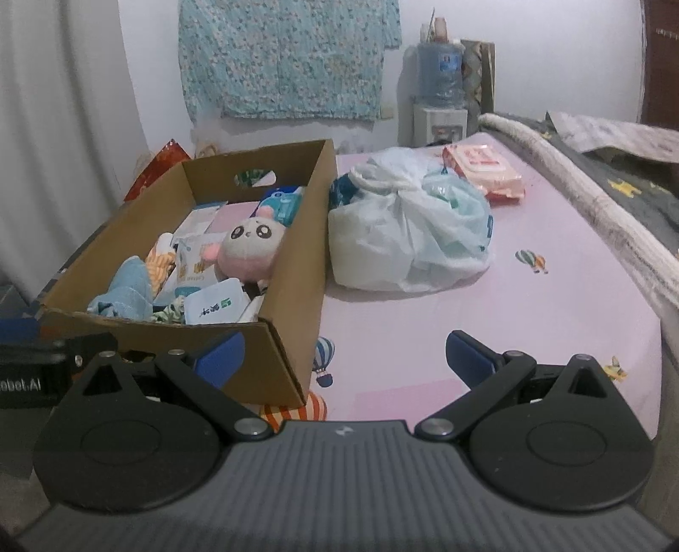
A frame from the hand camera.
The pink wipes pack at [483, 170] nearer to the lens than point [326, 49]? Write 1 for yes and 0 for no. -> 1
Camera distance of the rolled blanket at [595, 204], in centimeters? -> Approx. 41.4 cm.
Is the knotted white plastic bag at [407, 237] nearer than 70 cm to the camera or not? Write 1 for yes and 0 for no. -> 1
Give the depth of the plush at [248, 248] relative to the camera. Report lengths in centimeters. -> Approx. 35.3 cm.
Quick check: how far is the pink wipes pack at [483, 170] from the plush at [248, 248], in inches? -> Approx. 16.5 in.
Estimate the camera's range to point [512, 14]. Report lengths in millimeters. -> Approx. 1351 mm.
